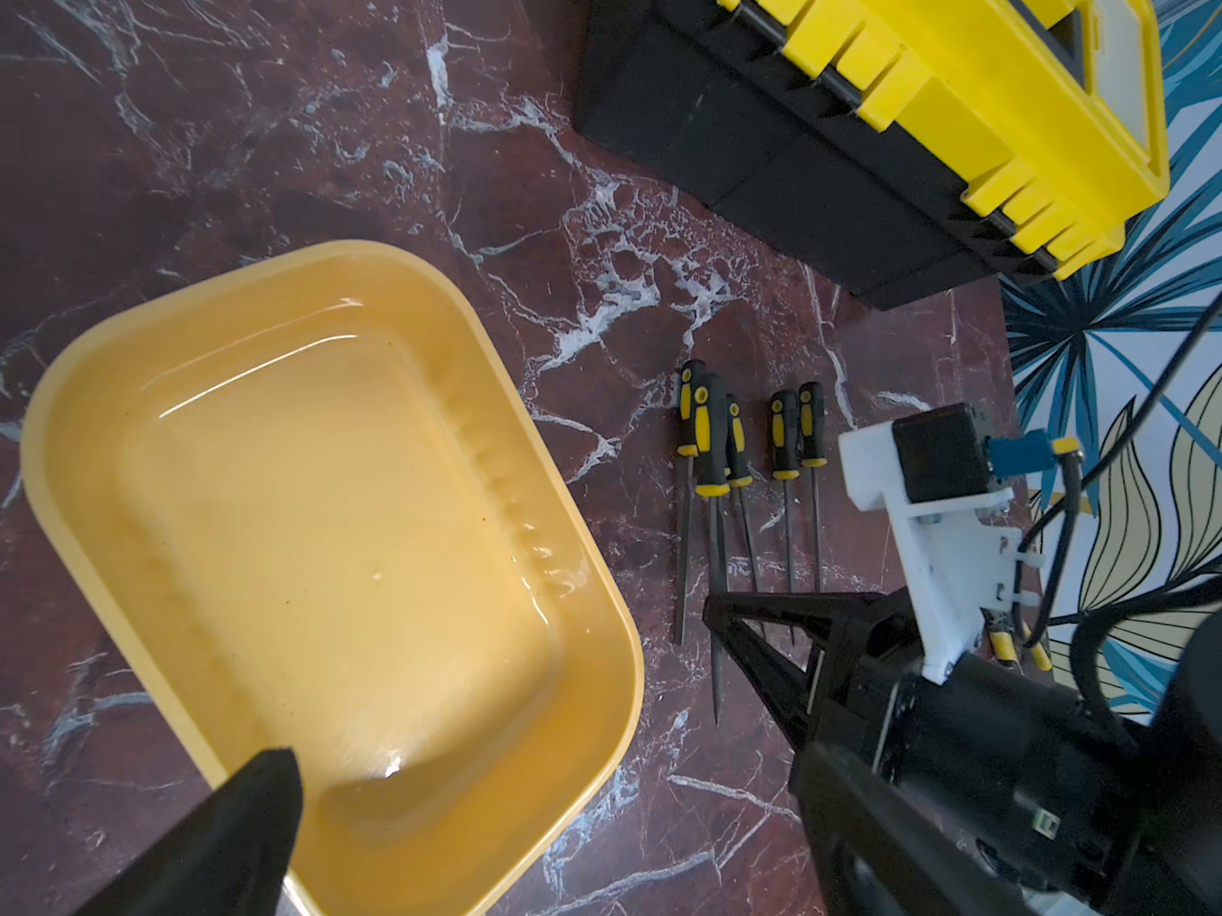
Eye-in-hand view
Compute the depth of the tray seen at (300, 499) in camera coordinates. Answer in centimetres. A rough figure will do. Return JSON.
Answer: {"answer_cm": 25}
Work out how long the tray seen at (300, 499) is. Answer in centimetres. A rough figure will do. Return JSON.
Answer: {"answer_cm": 24}
